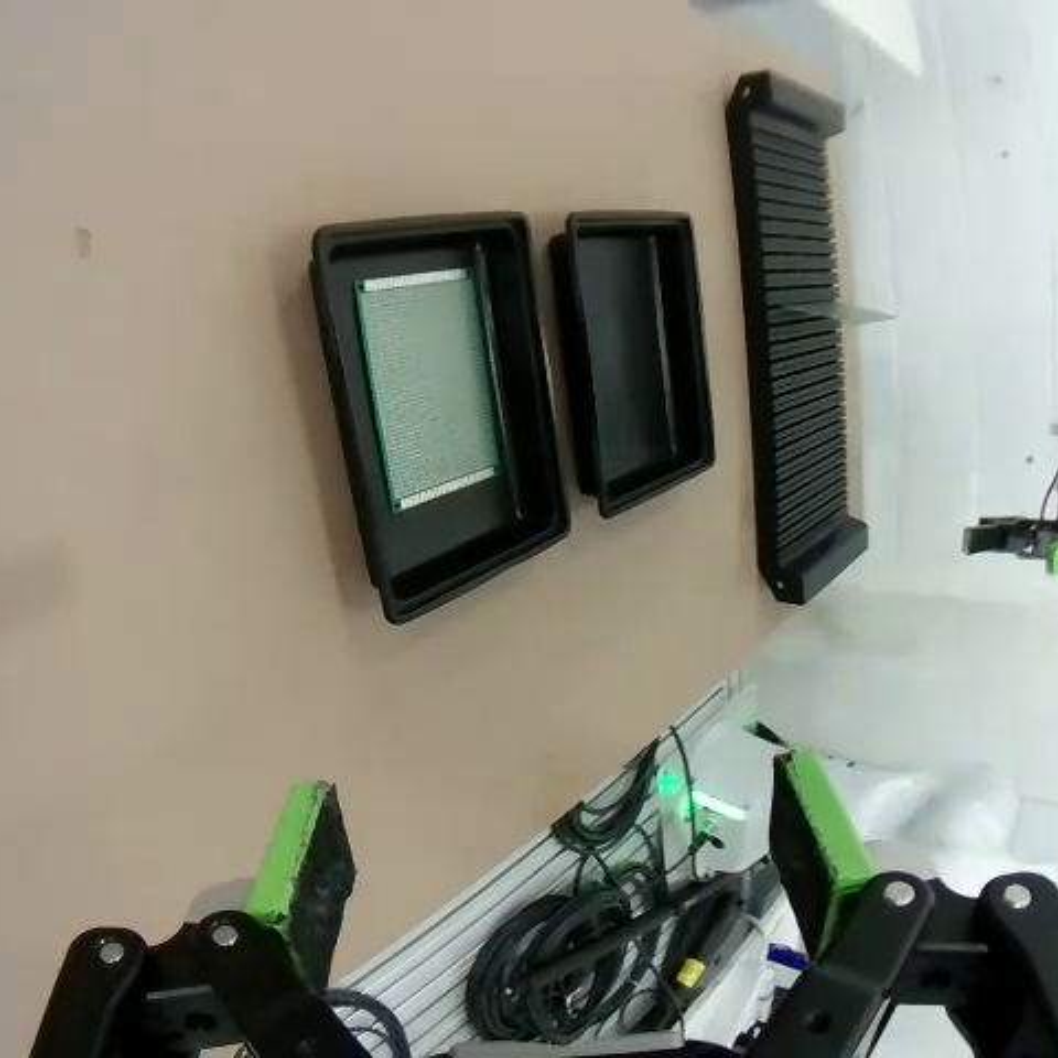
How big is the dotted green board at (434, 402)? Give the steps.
True span ≈ 11.8 cm
Edge pixels: (413, 274), (450, 492)
Span in pixels = √((450 − 413)² + (492 − 274)²) = 221 px
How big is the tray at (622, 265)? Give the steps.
True span ≈ 18.8 cm
Edge pixels: (617, 213), (652, 495)
Span in pixels = √((652 − 617)² + (495 − 213)²) = 284 px
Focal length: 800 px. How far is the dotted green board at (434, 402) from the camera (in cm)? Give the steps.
Depth = focal length × true span / span in pixels = 800 × 11.8 / 221 = 42.7 cm
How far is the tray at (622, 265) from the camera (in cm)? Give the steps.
Depth = focal length × true span / span in pixels = 800 × 18.8 / 284 = 53.0 cm
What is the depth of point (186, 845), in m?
0.322
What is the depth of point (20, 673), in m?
0.259
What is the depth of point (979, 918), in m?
0.091
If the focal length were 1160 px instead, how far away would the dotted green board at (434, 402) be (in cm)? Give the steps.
Depth = focal length × true span / span in pixels = 1160 × 11.8 / 221 = 61.9 cm
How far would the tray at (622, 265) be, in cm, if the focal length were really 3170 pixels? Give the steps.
Depth = focal length × true span / span in pixels = 3170 × 18.8 / 284 = 209.8 cm
